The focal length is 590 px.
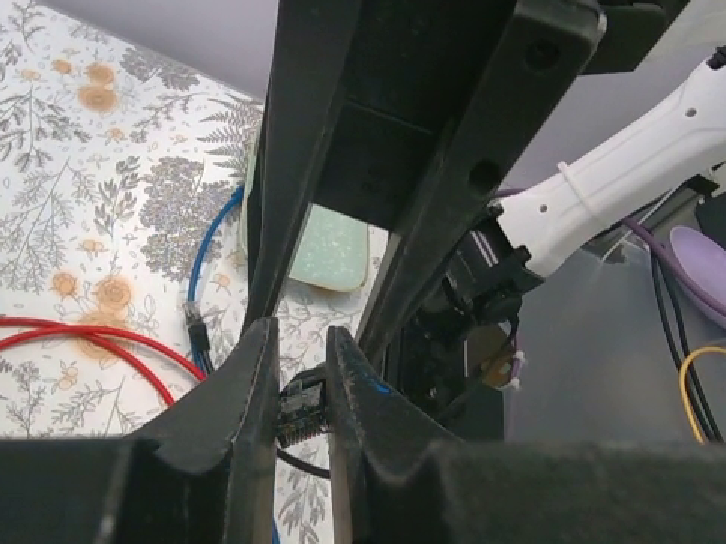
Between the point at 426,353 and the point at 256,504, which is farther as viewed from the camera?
the point at 426,353

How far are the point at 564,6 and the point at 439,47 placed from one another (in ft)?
0.105

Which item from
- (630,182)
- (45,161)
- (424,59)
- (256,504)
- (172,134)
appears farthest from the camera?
(172,134)

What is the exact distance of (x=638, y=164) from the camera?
17.87 inches

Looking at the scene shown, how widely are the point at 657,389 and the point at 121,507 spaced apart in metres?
0.792

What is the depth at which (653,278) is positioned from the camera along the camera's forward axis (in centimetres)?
86.4

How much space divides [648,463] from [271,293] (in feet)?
0.439

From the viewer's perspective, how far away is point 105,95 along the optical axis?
0.595m

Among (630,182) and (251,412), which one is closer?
(251,412)

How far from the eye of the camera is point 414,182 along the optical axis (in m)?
0.196

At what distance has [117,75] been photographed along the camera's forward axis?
0.619 metres

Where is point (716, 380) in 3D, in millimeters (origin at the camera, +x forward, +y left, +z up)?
(781, -443, -137)

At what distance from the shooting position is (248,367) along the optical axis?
0.348ft

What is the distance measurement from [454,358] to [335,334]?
47.8cm

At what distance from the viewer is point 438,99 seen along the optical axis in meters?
0.172

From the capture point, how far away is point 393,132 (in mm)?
183

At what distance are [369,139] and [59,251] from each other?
0.382 meters

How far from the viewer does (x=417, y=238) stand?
16.4 centimetres

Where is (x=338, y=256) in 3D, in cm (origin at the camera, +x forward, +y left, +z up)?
(59.5, 2.5, 1.6)

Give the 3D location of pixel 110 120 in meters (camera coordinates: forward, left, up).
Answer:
(0.578, 0.258, 0.154)

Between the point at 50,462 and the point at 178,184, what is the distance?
0.573m

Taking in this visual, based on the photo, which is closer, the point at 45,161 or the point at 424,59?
the point at 424,59

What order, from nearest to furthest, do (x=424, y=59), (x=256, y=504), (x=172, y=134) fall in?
(x=256, y=504) → (x=424, y=59) → (x=172, y=134)
